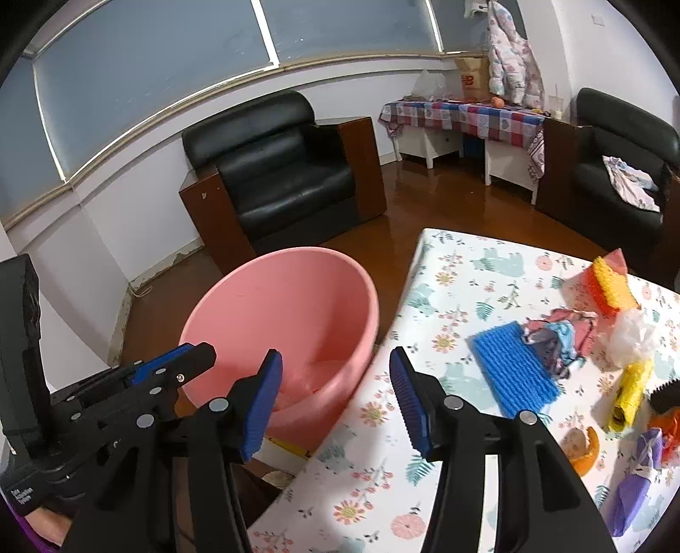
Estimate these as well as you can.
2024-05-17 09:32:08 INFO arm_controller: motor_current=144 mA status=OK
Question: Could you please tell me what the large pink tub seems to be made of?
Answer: Plastic

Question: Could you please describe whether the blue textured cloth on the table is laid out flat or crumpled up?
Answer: The blue cloth is lying flat on the table.

Question: Need the closer of the floral printed cloth at (446,281) and the spot at (553,336) to the camera.
Answer: the spot at (553,336)

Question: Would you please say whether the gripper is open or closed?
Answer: It is open

Question: Estimate the distance between the camera and the spot at pixel (152,345). Use meters.
Answer: 1.054 metres

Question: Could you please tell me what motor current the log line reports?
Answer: The log line reports a motor current of 144 mA.

Question: Please give distance of the floral printed cloth at (446,281) from the spot at (553,336). Use meters.
Answer: 0.138 metres

Question: What's the distance to the spot at pixel (341,477) from the camera position, in meters?
Answer: 0.158 metres

